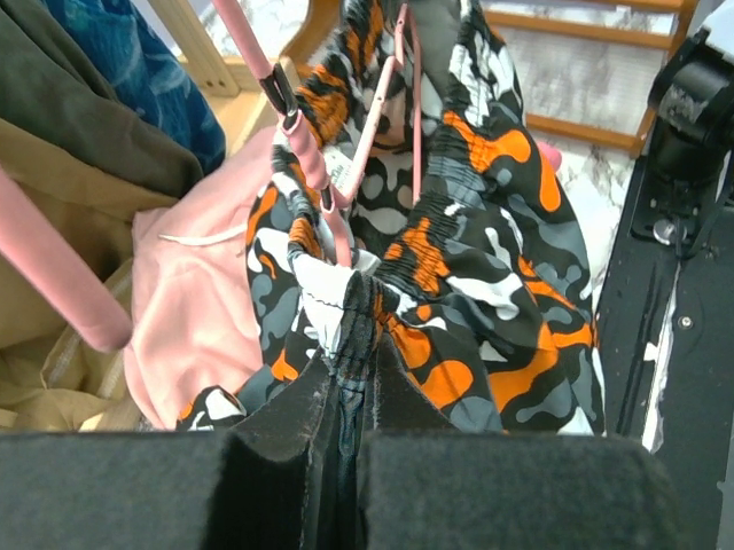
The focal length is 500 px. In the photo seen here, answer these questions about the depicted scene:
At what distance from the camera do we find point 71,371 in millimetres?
488

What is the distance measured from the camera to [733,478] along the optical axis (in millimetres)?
374

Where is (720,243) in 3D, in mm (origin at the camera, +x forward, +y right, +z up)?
(465, 343, 31)

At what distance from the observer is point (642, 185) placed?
514 millimetres

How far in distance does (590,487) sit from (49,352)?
1.965 feet

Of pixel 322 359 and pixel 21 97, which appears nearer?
pixel 322 359

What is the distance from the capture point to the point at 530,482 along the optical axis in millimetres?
31

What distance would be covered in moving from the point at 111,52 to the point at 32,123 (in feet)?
0.263

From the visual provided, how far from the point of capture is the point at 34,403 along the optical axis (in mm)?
520

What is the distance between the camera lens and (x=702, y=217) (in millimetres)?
476

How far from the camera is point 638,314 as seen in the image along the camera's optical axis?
1.493 ft

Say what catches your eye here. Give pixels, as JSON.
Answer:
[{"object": "hanger", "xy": [380, 109]}]

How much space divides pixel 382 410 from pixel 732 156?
22.55 inches

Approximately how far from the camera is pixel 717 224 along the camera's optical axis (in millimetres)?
475

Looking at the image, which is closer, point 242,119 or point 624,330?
point 624,330

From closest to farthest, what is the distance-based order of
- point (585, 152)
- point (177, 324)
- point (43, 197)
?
1. point (43, 197)
2. point (177, 324)
3. point (585, 152)

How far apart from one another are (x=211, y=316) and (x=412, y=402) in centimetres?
37.7

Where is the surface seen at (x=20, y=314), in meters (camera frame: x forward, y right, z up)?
(0.423, -0.291, -0.033)
